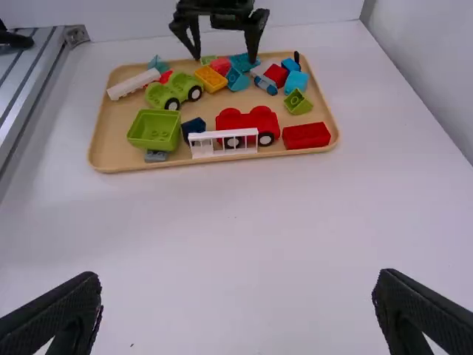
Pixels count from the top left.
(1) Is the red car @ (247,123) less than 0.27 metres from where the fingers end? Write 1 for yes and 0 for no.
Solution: 0
